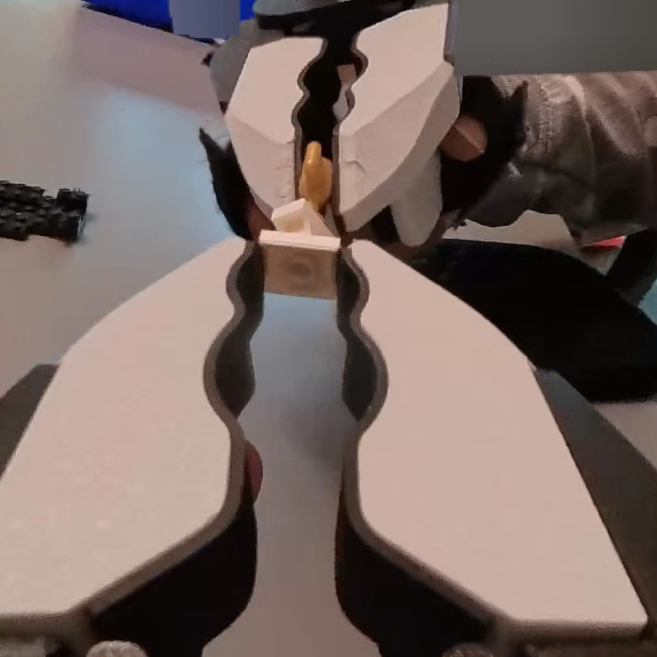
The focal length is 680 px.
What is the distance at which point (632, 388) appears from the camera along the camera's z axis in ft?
1.191

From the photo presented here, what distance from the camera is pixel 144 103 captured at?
1.682 ft

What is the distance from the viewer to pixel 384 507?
0.075m

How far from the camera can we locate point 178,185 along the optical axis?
0.417 meters

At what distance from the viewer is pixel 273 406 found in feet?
0.935

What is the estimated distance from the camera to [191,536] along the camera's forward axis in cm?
7.1
